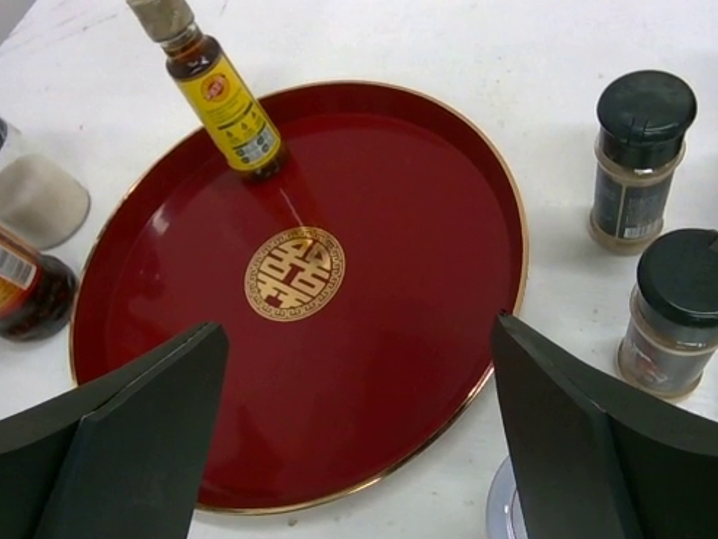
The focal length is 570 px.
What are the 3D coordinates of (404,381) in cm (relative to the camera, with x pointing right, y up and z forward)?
(2.6, -6.2, 31.9)

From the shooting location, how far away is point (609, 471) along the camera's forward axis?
0.246 ft

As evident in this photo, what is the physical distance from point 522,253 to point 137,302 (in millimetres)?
263

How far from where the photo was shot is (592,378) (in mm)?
98

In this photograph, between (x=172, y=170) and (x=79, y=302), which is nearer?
(x=79, y=302)

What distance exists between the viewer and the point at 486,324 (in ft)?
1.05

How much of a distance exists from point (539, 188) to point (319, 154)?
162 millimetres

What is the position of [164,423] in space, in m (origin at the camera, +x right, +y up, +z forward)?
(-0.036, -0.029, 0.108)

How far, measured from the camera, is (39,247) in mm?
460

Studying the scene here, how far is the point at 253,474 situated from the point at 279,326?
89 millimetres

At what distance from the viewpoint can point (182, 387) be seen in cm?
11.8

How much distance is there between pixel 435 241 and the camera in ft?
1.18

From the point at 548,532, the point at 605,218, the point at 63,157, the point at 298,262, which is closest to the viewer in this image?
the point at 548,532

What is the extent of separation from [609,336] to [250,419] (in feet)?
0.68

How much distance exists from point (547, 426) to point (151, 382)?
71mm

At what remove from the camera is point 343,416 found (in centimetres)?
32.0

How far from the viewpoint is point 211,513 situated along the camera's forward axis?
0.32 m

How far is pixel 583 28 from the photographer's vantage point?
418mm

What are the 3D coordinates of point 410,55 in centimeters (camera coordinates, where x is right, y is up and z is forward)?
(4.2, 17.2, 45.5)

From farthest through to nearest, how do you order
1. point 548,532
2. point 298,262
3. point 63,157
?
point 63,157 > point 298,262 > point 548,532

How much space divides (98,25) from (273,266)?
42.2cm

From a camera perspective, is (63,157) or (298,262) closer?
(298,262)

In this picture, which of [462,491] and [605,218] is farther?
[605,218]
